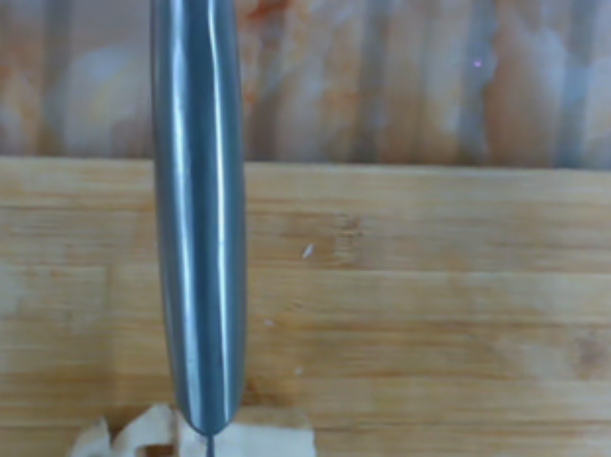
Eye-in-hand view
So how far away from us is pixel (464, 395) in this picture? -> 34.0 centimeters
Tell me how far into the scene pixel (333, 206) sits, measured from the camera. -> 32.9 centimeters
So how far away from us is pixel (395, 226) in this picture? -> 33.3 centimeters
